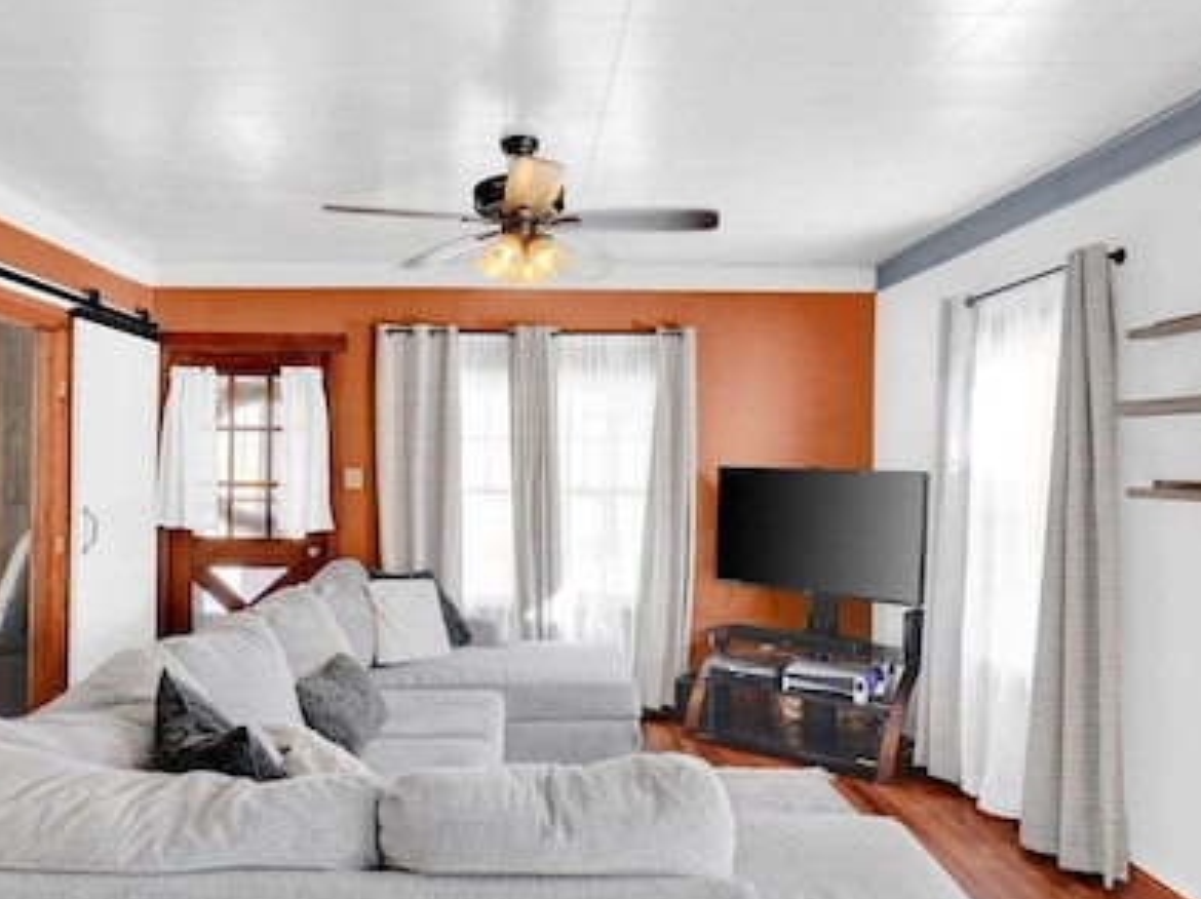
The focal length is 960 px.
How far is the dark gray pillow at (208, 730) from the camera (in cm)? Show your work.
Edge pixels: (150, 757), (282, 757)
Physical size ≈ 28.6 cm
Apparent size = 282 - 150 = 132 px
Distance from the camera = focal length × physical size / apparent size = 960 × 28.6 / 132 = 208.0 cm
